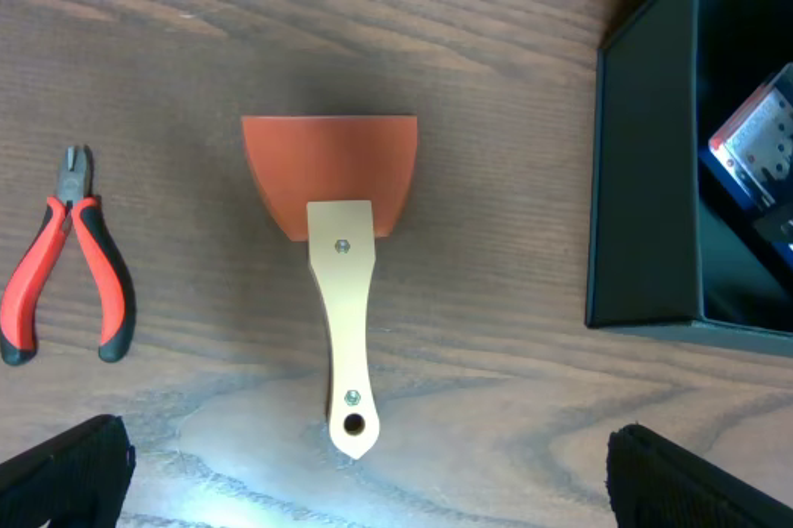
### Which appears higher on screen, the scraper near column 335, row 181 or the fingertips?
the scraper near column 335, row 181

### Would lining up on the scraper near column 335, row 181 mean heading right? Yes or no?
no

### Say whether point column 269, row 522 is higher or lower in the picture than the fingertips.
lower

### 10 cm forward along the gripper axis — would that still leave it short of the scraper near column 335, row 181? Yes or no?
yes

